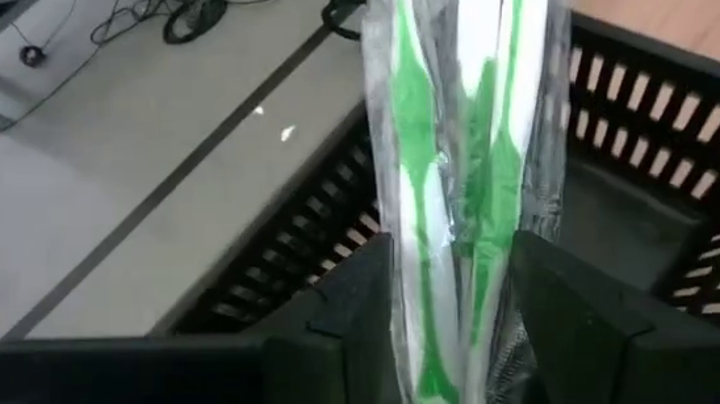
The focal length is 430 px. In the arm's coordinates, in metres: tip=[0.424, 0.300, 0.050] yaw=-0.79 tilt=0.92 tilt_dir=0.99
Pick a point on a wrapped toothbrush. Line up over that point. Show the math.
Wrapped toothbrush: pixel (447, 234)
Spot straight below the gripper: (450, 246)
Error right in the picture ~ 0.001 m
Error up in the picture ~ 0.002 m
Picture right, in the arm's axes = (cos(yaw), sin(yaw)) = (cos(-0.79), sin(-0.79)) = (0.704, -0.710)
Picture up, in the arm's axes = (-sin(yaw), cos(yaw)) = (0.710, 0.704)
Move = error right * picture right + error up * picture up = 0.001 * (0.704, -0.710) + 0.002 * (0.710, 0.704) = (0.002, 0.001) m
Target = tip + move = (0.424, 0.300) + (0.002, 0.001) = (0.426, 0.301) m
Length of the move = sqrt(0.002**2 + 0.001**2) = 0.002 m
Lined up to begin with (within 0.02 m)? 0.002 < 0.02, so yes
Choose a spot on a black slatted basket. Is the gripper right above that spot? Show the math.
Black slatted basket: pixel (670, 129)
Spot straight below the gripper: (450, 246)
Error right in the picture ~ 0.063 m
Error up in the picture ~ 0.033 m
Picture right, in the arm's axes = (cos(yaw), sin(yaw)) = (cos(-0.79), sin(-0.79)) = (0.704, -0.710)
Picture up, in the arm's axes = (-sin(yaw), cos(yaw)) = (0.710, 0.704)
Move = error right * picture right + error up * picture up = 0.063 * (0.704, -0.710) + 0.033 * (0.710, 0.704) = (0.068, -0.021) m
Target = tip + move = (0.424, 0.300) + (0.068, -0.021) = (0.492, 0.279) m
Length of the move = sqrt(0.068**2 + (-0.021)**2) = 0.071 m
Lined up (within 0.02 m)? 0.071 >= 0.02, so no
